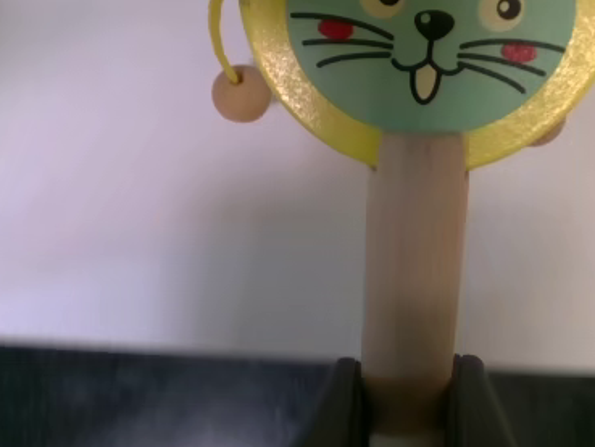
What depth does the camera see the spot at pixel 189,360 at in inches? Round it. Leave out the unit. 5
Given 3.2 in, is the spot at pixel 299,350 nearer the camera than that? Yes or no? no
Is the camera more than 3 in away from the spot at pixel 231,357? Yes or no? yes
The spot at pixel 87,405 is how far from the camera in inches? Round it. Leave out the unit. 5
please estimate depth for the spot at pixel 134,83
[inches] Round it. Leave out the unit. 5
What depth would a depth sensor at the camera report for the spot at pixel 57,238 in inches? Round it. Leave out the unit. 5
